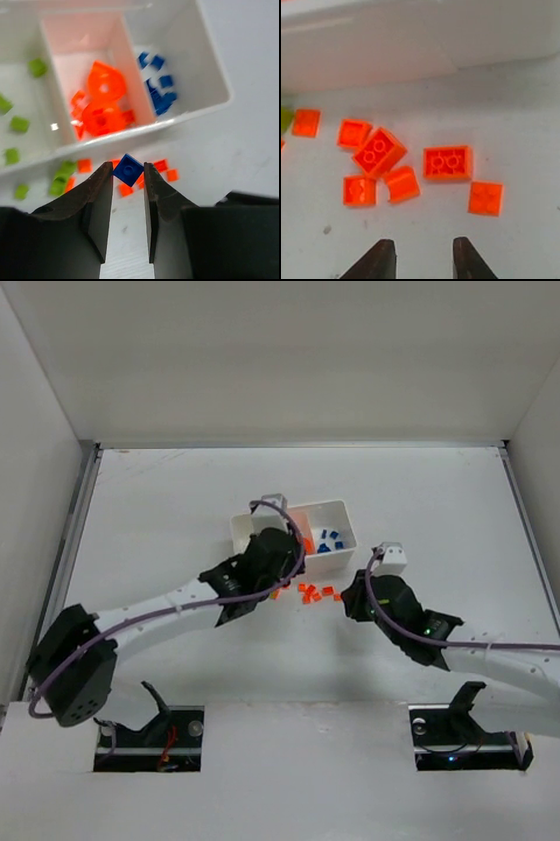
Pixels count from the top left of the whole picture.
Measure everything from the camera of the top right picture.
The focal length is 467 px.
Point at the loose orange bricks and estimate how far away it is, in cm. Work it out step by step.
Pixel: (449, 161)
Edges: (422, 163), (471, 163)
Apparent span = 471 - 422 = 49 px
Actual span ≈ 2.6 cm
Depth = focal length × actual span / apparent span = 467 × 2.6 / 49 = 24.8 cm
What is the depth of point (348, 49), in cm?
21.6
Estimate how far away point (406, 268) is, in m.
0.245
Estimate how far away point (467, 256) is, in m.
0.122
